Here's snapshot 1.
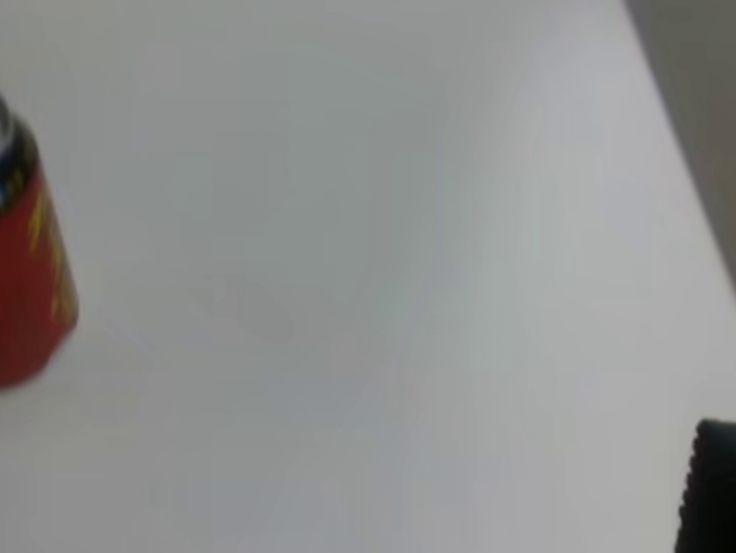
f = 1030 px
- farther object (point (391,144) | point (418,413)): point (391,144)
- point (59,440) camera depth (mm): 390
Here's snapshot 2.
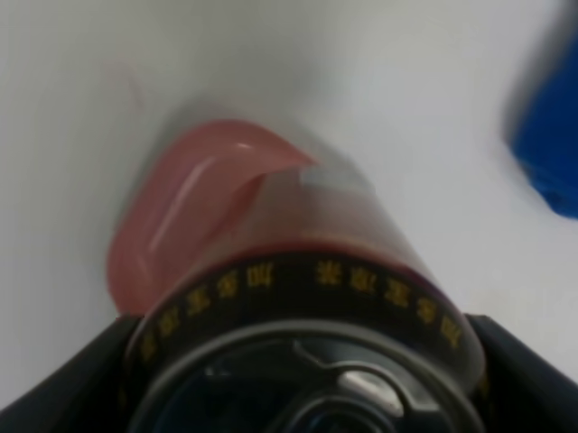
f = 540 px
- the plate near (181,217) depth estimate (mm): 277
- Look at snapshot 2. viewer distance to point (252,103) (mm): 273
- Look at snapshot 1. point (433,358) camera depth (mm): 418
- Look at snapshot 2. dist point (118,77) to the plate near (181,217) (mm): 77
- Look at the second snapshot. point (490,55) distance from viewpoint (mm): 264
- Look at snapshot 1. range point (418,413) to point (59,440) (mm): 137
